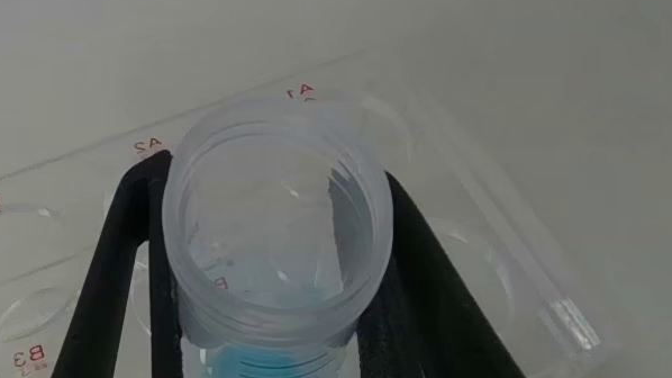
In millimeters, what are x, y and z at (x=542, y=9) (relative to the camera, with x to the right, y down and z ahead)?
(78, -69, 302)

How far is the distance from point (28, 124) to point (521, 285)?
0.568ft

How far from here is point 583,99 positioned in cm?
27.8

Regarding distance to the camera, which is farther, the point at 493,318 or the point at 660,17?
the point at 660,17

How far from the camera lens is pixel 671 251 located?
247mm

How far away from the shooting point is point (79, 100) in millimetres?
253

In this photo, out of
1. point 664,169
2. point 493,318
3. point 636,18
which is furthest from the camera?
point 636,18

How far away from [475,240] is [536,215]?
2.3 centimetres

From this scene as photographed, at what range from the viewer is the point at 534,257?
241 mm

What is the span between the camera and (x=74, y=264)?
0.218 m

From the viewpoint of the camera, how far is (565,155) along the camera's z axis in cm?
26.3

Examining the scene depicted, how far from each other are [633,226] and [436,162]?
6.4cm

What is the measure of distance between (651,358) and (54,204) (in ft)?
0.615

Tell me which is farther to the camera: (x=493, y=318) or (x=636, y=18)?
(x=636, y=18)

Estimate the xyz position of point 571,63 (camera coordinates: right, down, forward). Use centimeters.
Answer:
(8.4, -4.6, 28.7)

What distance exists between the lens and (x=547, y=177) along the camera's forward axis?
258 millimetres

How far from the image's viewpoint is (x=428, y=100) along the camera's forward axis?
10.63 inches

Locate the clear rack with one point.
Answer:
(500, 253)
